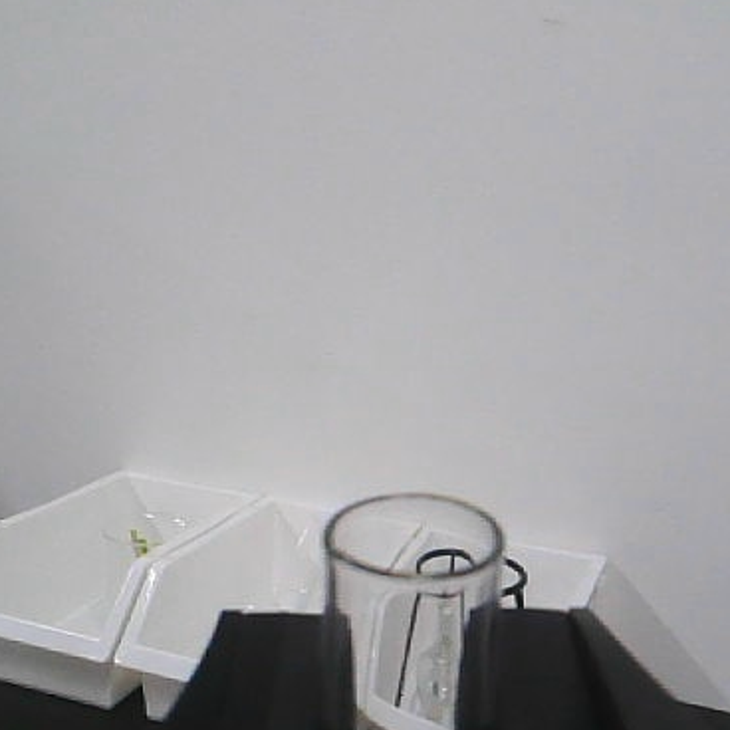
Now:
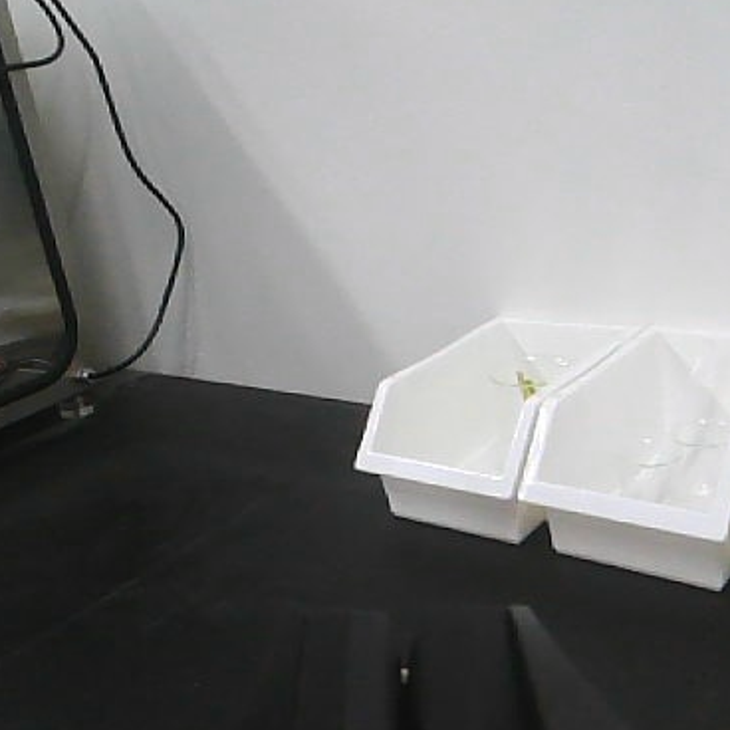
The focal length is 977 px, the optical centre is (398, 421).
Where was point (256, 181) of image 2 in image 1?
out of view
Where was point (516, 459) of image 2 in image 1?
[117, 620]
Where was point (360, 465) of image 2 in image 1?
out of view
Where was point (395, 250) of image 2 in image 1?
[21, 392]
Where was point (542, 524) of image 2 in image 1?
[137, 690]
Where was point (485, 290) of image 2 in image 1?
[111, 443]
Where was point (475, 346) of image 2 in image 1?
[92, 498]
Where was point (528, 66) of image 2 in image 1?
[174, 242]
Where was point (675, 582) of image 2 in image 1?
out of view
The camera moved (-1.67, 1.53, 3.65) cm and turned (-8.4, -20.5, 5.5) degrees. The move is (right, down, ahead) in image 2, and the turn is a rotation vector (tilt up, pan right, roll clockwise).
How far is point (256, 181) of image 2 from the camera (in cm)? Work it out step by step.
Match in image 1: out of view, so can't triangulate
Estimated depth ≈ 109.7 cm
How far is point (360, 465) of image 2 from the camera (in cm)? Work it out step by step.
Match in image 1: out of view, so can't triangulate
Estimated depth ≈ 81.5 cm
